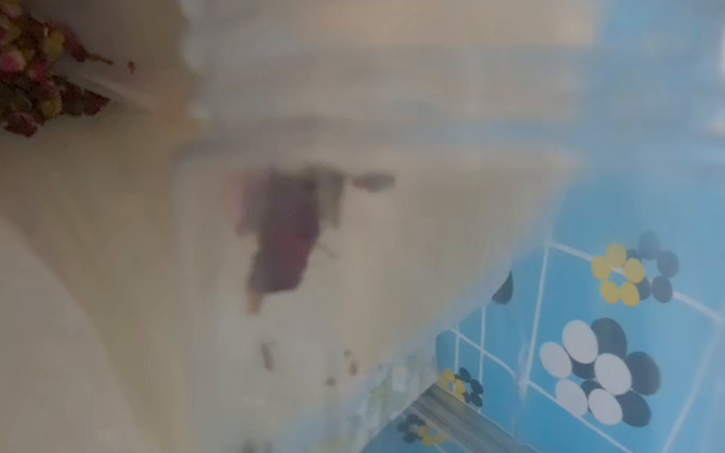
(1) Is the spot at pixel x=22, y=346 less than 20 cm out from the lens?
Solution: Yes
(2) Depth estimate for the spot at pixel x=10, y=21, please. Report lengths in cm.
Solution: Around 25.8 cm
(3) Which of the spot at pixel x=87, y=424 or the spot at pixel x=129, y=91 is the shorter distance from the camera?
Solution: The spot at pixel x=87, y=424
(4) Next: depth of the spot at pixel x=47, y=52 minus depth of the spot at pixel x=15, y=451. Report lengths in cm.
Solution: Around 17.6 cm
(5) Where along the depth axis is the spot at pixel x=64, y=424, counting from the camera, in cm?
Solution: Around 10.5 cm
